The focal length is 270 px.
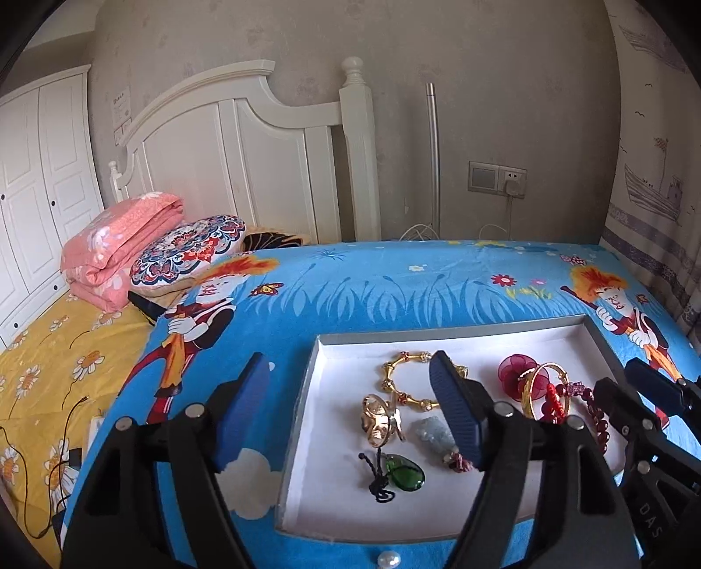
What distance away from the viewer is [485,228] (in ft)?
2.345

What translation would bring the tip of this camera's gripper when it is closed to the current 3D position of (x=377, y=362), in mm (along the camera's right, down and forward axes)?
(25, 31, 102)

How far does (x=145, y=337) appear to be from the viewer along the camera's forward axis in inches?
22.05

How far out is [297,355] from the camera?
0.851 ft

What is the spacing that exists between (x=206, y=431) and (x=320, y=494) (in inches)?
4.98

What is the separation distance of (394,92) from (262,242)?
57.5 centimetres

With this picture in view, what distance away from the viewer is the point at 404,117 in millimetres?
623

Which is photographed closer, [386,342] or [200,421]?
[200,421]

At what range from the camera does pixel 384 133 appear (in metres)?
0.665

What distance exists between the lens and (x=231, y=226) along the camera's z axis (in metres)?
0.668

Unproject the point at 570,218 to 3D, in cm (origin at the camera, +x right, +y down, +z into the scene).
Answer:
(66.7, -21.0, 59.3)

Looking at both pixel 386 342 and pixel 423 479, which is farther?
pixel 386 342

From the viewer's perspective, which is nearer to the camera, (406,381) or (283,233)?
(406,381)

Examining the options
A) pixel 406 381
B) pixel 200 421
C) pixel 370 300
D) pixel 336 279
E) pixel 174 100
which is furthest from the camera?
pixel 174 100

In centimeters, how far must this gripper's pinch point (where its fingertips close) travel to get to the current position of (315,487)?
10.5

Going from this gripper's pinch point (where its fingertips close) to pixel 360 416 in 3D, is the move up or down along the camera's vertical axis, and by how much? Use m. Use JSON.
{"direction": "down", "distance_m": 0.065}

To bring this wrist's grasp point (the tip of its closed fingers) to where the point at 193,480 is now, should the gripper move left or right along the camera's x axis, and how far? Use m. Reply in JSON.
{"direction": "left", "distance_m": 0.037}

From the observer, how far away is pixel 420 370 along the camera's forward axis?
22.4cm

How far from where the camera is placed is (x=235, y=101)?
0.666 m

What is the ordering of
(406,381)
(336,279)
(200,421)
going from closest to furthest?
1. (200,421)
2. (406,381)
3. (336,279)

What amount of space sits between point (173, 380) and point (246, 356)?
0.092 meters

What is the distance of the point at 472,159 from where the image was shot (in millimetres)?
627

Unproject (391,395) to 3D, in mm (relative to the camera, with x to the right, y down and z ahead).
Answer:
(34, 86, 204)

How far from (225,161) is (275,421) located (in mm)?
899

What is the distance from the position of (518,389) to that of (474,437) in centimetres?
15.4

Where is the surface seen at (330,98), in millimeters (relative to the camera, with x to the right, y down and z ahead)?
(-56, -552, 644)

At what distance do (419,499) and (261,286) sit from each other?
320 mm
